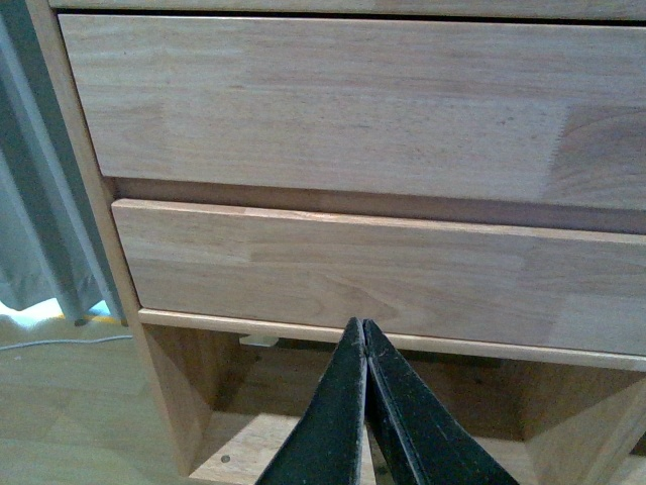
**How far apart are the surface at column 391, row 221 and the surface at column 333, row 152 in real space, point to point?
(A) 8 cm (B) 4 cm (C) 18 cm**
(A) 8 cm

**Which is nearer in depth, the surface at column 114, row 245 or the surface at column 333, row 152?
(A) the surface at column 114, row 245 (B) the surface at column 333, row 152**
(B) the surface at column 333, row 152

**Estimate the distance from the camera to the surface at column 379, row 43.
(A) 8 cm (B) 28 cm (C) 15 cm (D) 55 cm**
(B) 28 cm

